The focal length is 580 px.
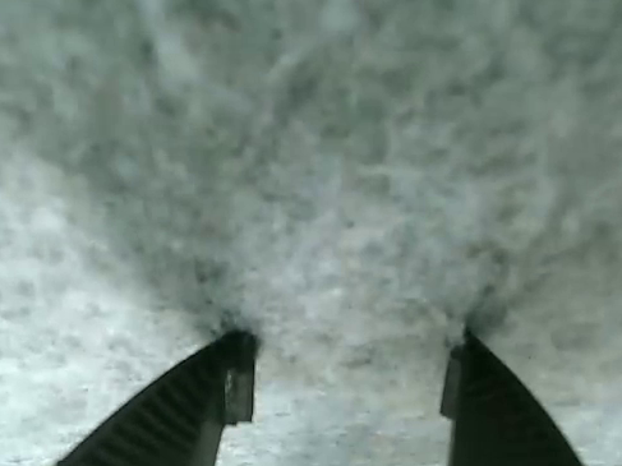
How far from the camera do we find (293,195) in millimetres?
89

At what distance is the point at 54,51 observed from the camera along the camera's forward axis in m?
0.064

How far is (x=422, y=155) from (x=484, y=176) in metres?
0.011

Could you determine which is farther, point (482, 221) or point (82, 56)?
point (482, 221)

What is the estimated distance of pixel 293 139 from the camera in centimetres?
7.9

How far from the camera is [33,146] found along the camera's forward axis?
0.076m

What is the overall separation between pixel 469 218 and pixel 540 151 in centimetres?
1.7

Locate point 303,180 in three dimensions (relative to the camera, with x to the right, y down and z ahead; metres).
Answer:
(-0.001, -0.008, 0.086)

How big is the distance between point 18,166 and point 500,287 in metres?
0.089

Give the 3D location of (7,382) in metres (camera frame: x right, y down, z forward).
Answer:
(-0.076, 0.038, 0.141)

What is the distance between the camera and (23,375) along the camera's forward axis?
137mm

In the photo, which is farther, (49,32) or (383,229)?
(383,229)

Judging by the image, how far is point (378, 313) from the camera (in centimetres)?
12.4

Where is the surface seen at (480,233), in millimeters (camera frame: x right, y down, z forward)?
(28, 0, 100)

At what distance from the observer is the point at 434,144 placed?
8.2cm

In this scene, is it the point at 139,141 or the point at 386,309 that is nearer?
the point at 139,141

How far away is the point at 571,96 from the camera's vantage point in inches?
2.98

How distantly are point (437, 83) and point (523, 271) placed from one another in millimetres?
52

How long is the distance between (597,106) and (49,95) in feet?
0.224

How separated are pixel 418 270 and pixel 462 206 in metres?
0.020

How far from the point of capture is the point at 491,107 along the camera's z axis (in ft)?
0.252
